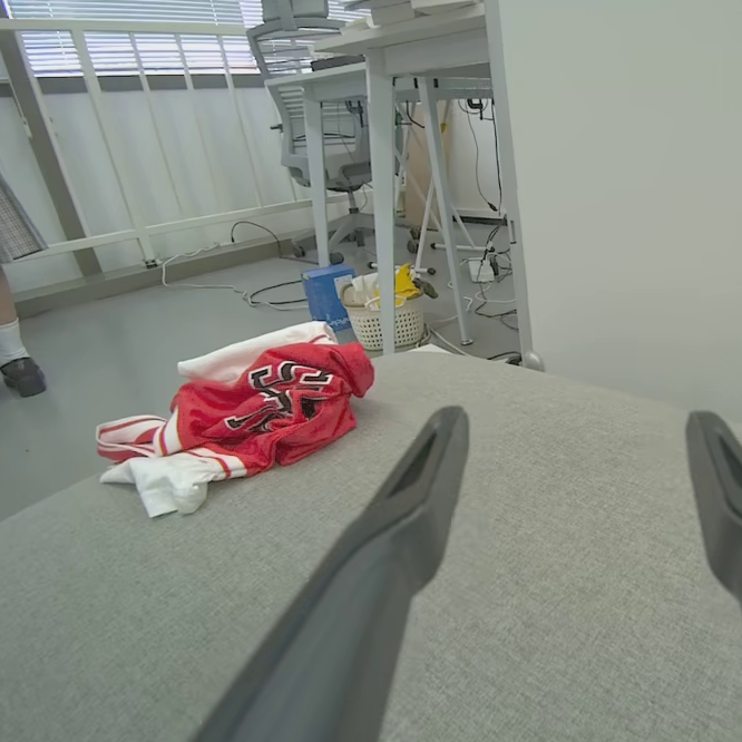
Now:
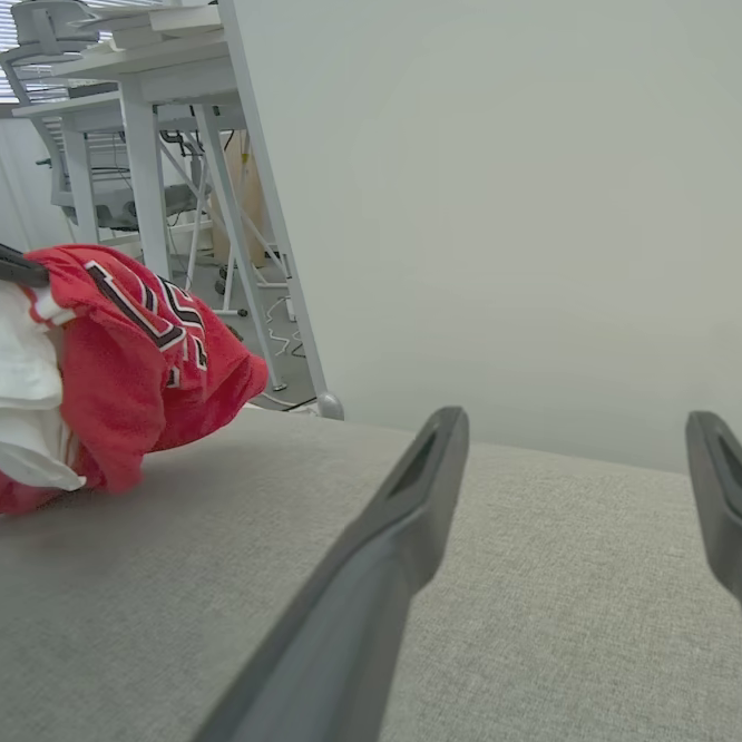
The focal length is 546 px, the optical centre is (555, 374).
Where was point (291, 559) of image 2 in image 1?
[577, 501]
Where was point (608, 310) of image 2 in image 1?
out of view
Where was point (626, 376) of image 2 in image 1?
out of view
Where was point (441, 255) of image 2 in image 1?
[669, 228]
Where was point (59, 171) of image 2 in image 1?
[289, 135]
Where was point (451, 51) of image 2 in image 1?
[713, 21]
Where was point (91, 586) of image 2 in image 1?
hidden
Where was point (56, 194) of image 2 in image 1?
[285, 156]
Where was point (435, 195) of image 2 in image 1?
[672, 168]
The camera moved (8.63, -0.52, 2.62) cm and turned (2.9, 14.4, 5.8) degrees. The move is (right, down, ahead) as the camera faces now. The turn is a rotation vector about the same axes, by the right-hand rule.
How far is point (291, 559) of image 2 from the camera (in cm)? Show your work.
Same point in image 1: (577, 501)
Lens distortion: small
Corrected for the turn = (577, 501) rotated by (-2.9, -14.4, -5.8) degrees = (452, 537)
Shift in x = 452 - 291 = 161 px
Pixels from centre = 452 - 555 = -103 px
Depth = (focal length × move right - pixels from centre × move ahead) / shift = (546 × 8.63 - (-103) × 2.62) / 161 = (4711.98 - (-269.86)) / 161 = 4981.84 / 161 = 30.9 cm
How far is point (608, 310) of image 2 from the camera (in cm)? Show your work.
Same point in image 1: out of view, so can't triangulate
Depth by eye ≈ 57.9 cm
